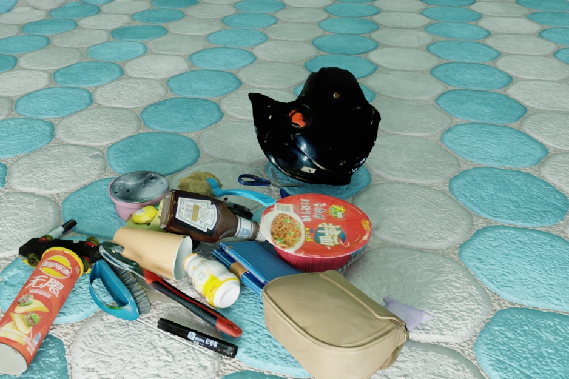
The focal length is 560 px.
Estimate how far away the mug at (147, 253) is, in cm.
94.7
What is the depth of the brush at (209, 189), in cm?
109.3
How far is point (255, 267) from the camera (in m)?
0.908
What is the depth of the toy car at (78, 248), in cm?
97.8
